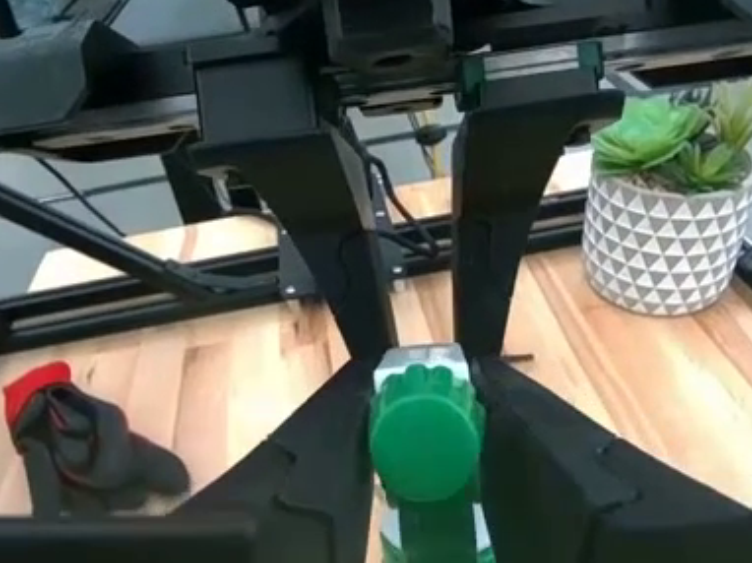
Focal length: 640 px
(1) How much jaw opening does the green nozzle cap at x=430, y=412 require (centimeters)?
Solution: 1.4 cm
